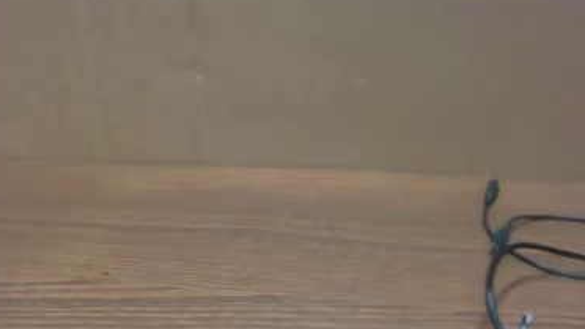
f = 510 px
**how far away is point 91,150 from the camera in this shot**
about 66.3 cm

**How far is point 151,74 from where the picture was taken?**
about 61.7 cm

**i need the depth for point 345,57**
about 58.7 cm

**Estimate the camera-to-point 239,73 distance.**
about 60.5 cm

